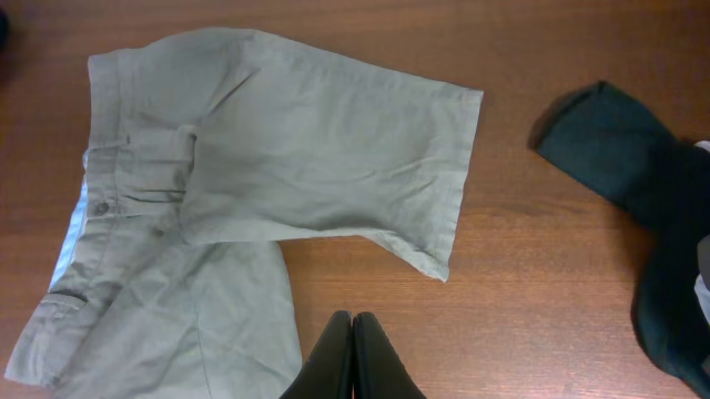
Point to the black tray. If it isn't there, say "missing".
missing

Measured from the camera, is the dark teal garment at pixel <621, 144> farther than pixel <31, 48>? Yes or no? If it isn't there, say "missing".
No

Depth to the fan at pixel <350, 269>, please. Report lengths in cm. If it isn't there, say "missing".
missing

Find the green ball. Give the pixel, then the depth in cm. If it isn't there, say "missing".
missing

